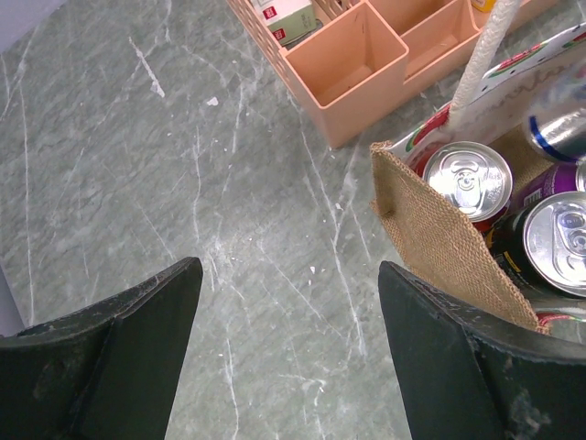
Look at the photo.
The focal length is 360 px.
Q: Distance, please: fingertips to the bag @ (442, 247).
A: 4.9 in.
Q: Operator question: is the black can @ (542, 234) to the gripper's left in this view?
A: No.
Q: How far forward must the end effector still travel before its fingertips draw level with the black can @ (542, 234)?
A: 1.4 in.
